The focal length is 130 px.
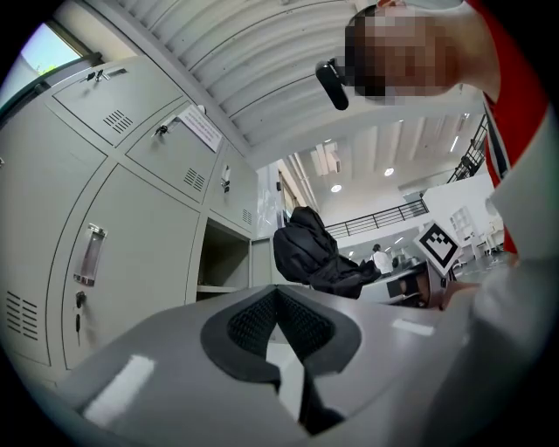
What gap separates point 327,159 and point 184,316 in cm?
581.4

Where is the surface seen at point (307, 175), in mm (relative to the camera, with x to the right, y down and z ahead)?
(1238, -2038, 5399)

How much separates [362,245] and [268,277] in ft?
22.829

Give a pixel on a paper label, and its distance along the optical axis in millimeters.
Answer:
[202, 130], 441 millimeters

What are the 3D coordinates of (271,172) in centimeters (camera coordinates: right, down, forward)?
(-16.9, -107.9, 272.9)

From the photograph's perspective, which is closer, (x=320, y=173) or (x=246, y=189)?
(x=246, y=189)

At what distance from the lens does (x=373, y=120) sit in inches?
45.56

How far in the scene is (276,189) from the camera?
9.048 ft

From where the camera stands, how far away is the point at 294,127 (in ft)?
4.908

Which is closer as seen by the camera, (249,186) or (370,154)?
(249,186)

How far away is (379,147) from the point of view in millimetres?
3828

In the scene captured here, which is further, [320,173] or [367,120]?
[320,173]

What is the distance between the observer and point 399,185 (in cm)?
516.7

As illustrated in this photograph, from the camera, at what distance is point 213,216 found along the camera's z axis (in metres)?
0.419

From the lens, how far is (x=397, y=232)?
5.065 m

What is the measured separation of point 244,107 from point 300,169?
162.10 inches

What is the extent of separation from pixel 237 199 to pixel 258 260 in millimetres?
287

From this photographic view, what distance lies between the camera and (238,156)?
0.673 m
